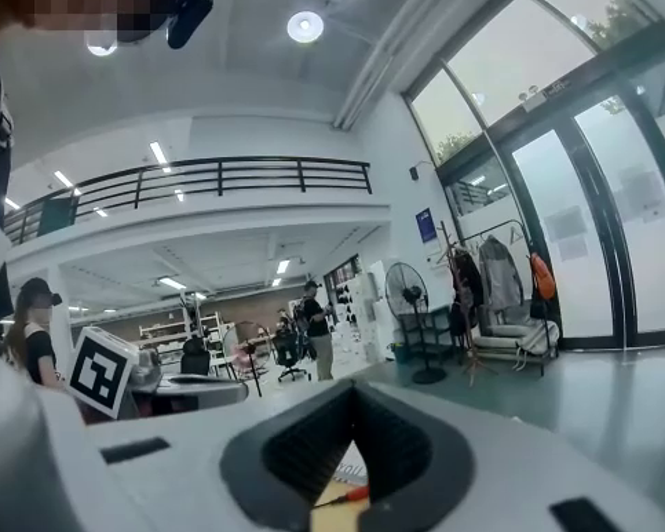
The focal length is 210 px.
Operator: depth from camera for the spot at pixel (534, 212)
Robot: 1.61m
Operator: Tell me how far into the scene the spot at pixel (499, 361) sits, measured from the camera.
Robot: 1.78m
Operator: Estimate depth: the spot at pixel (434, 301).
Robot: 2.79m
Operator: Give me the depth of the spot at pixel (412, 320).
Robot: 2.93m
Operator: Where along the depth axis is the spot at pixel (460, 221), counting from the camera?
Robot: 2.56m
